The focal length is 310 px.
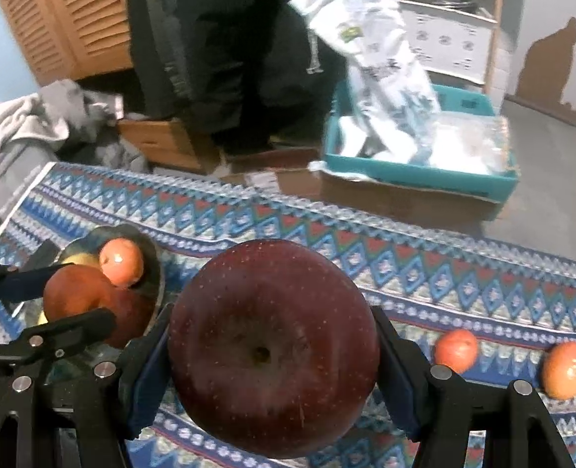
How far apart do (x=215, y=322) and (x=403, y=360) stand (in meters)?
0.054

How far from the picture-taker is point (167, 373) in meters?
0.088

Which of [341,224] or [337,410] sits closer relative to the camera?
[337,410]

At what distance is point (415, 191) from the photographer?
1.580 feet

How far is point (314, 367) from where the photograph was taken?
0.229ft

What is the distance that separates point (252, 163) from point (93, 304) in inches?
28.69

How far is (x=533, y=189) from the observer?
820mm

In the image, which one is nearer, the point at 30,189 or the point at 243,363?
the point at 243,363

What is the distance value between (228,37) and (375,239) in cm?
43.0

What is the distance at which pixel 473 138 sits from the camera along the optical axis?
1.427ft

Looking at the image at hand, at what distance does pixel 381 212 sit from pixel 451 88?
0.330 meters

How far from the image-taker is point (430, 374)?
0.237 feet

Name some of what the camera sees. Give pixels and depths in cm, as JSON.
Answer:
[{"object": "big dark red apple", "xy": [273, 348], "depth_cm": 7.4}, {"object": "bowl", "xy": [151, 258], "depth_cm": 35.1}]

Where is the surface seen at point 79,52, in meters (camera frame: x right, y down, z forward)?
(-0.645, -0.570, 0.669)

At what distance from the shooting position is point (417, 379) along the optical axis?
71 mm

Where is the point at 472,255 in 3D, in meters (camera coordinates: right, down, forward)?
(0.216, 0.025, 0.312)

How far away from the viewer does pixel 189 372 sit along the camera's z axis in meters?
0.078

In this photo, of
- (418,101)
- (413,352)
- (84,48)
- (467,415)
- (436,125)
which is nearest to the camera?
(467,415)
